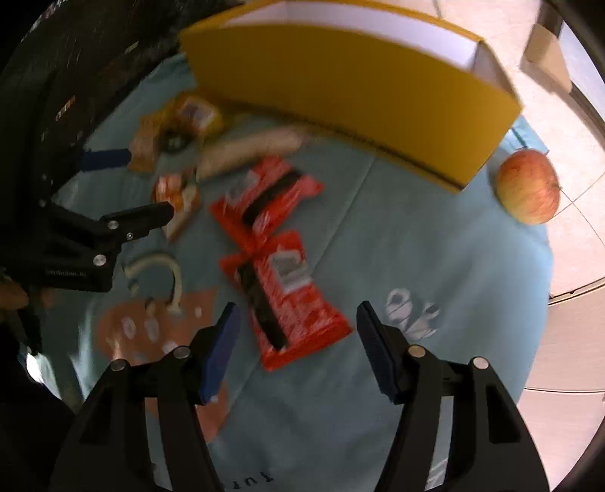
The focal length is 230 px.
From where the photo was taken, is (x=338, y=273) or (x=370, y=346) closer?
(x=370, y=346)

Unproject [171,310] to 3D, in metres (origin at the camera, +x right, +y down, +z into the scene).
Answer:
(-0.108, 0.053, 0.170)

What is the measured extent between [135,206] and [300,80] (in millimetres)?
214

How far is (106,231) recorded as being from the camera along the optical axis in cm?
8.7

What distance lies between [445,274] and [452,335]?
5.0 cm

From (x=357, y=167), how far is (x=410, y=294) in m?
0.120

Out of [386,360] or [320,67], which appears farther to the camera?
[320,67]

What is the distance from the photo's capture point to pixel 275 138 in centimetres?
19.8

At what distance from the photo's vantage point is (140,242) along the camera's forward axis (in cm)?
19.4

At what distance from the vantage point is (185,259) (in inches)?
7.28

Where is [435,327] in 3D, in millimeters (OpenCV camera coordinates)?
(104, 61, 148)

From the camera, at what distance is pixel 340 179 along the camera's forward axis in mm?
198

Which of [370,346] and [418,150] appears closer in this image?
[370,346]

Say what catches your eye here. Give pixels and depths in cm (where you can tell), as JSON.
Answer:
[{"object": "apple", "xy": [527, 186]}, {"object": "box", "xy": [359, 98], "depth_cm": 15.7}]

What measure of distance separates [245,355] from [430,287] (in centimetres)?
14.9

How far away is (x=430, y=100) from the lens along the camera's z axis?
4.79 inches

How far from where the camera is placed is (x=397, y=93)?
133mm

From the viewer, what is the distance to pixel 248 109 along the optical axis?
23.4 cm
